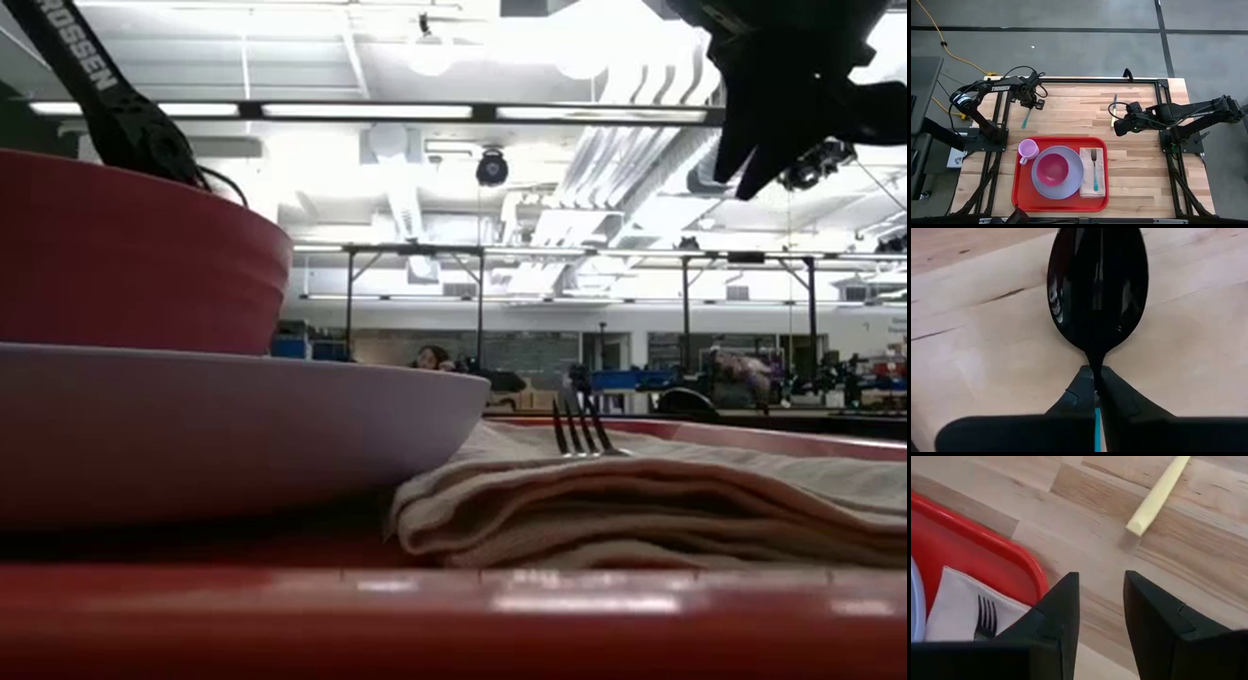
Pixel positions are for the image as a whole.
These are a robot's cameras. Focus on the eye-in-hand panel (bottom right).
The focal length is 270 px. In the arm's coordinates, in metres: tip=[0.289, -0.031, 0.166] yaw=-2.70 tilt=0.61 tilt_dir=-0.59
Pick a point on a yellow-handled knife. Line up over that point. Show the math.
Yellow-handled knife: pixel (1163, 485)
Spot straight below the gripper: (1143, 579)
Error right in the image ≈ 0.023 m
Error up in the image ≈ 0.094 m
Image right, in the arm's axes = (cos(yaw), sin(yaw)) = (cos(-2.70), sin(-2.70)) = (-0.904, -0.427)
Image up, in the arm's axes = (-sin(yaw), cos(yaw)) = (0.427, -0.904)
Move = error right × image right + error up × image up = 0.023 × (-0.904, -0.427) + 0.094 × (0.427, -0.904) = (0.019, -0.095) m
Goal = tip + move = (0.289, -0.031) + (0.019, -0.095) = (0.308, -0.126) m
Distance to move = √(0.019² + (-0.095)²) = 0.097 m
Lined up already (within 0.02 m)? 0.097 ≥ 0.02, so no
